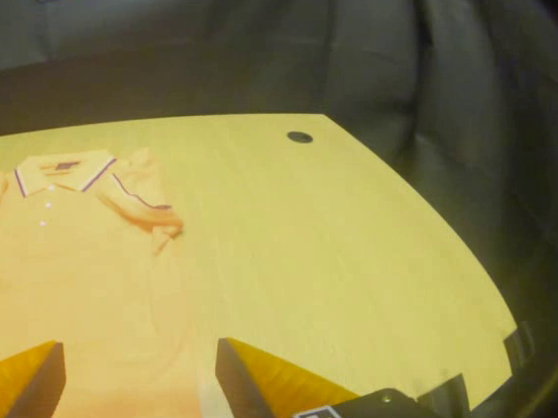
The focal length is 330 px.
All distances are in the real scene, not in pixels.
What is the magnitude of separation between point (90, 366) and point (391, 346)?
30.0 centimetres

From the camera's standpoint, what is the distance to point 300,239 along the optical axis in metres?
0.402

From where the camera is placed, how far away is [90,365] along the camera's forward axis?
0.685 feet

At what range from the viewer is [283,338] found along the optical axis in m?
0.286

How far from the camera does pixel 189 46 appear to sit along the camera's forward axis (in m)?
0.583

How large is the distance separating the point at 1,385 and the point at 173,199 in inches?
14.57

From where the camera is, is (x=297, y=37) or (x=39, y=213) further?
(x=297, y=37)

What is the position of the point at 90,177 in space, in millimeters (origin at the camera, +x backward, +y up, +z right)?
(-415, 56, -280)

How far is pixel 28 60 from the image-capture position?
44.8 centimetres

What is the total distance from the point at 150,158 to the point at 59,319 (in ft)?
1.030

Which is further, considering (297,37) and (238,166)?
(297,37)

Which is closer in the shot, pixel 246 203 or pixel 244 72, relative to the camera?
pixel 246 203

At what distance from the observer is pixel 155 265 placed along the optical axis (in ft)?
1.044

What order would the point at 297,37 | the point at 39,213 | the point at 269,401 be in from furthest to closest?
the point at 297,37 → the point at 39,213 → the point at 269,401

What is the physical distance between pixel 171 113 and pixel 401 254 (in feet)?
1.854

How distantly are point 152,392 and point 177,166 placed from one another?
0.384 m

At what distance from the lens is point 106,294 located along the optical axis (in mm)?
273

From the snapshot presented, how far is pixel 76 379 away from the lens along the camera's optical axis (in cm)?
19.3

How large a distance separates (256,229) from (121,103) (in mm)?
462

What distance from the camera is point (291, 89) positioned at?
0.735 m

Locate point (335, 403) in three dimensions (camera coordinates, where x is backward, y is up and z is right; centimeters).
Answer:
(-9.4, -7.6, 3.0)

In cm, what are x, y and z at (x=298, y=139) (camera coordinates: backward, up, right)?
(-64.7, 15.9, 4.8)

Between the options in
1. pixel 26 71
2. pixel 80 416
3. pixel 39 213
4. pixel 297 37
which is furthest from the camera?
pixel 297 37
